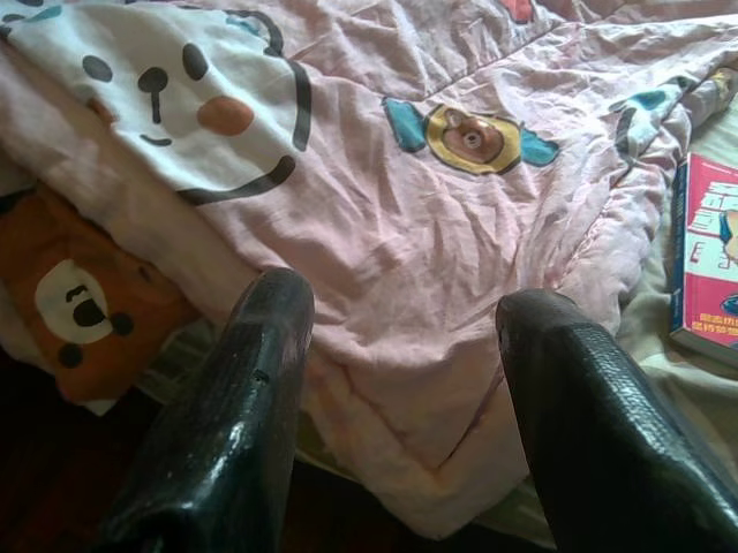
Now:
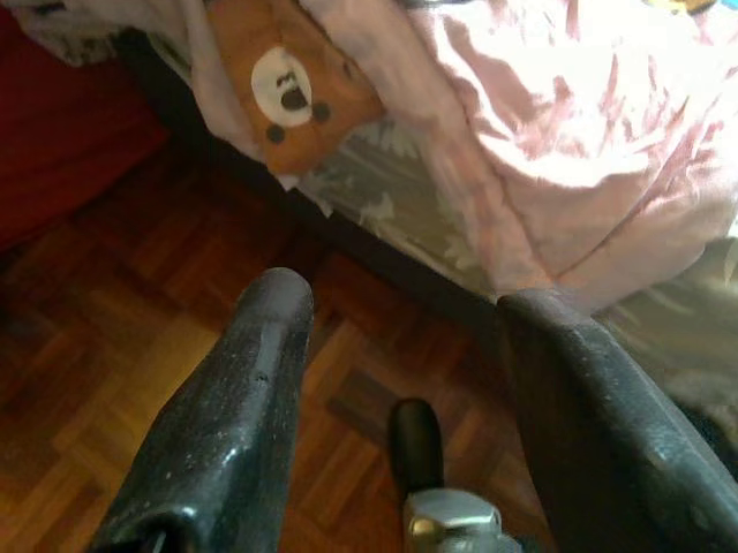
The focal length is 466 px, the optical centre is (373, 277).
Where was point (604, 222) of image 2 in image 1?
[467, 399]
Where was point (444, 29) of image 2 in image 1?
[240, 219]
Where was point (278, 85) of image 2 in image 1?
[68, 301]
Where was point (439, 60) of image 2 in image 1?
[241, 251]
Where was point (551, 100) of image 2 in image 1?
[377, 273]
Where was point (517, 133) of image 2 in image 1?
[347, 314]
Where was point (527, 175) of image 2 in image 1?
[365, 360]
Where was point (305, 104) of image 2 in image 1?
[102, 317]
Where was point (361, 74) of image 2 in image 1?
[162, 276]
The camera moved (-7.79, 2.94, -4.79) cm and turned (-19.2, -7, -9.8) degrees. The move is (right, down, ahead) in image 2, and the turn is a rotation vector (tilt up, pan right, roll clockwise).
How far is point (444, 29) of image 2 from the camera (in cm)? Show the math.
In image 1: (240, 219)
Lens distortion: small
Corrected for the turn = (240, 219) rotated by (19.2, 7, 9.8) degrees = (316, 32)
Disparity in x = 316 - 444 = -128 px
Pixels from centre = 316 - 373 = -57 px
Depth = (focal length * move right - pixels from centre * move ahead) / disparity = (466 * (-7.79) - (-57) * (-4.79)) / (-128) = (-3630.14 - 273.03) / (-128) = -3903.17 / (-128) = 30.5 cm
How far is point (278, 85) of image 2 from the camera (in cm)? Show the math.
In image 1: (68, 301)
Lens distortion: small
Corrected for the turn = (68, 301) rotated by (19.2, 7, 9.8) degrees = (143, 98)
Disparity in x = 143 - 278 = -135 px
Pixels from centre = 143 - 373 = -230 px
Depth = (focal length * move right - pixels from centre * move ahead) / disparity = (466 * (-7.79) - (-230) * (-4.79)) / (-135) = (-3630.14 - 1101.7) / (-135) = -4731.84 / (-135) = 35.1 cm
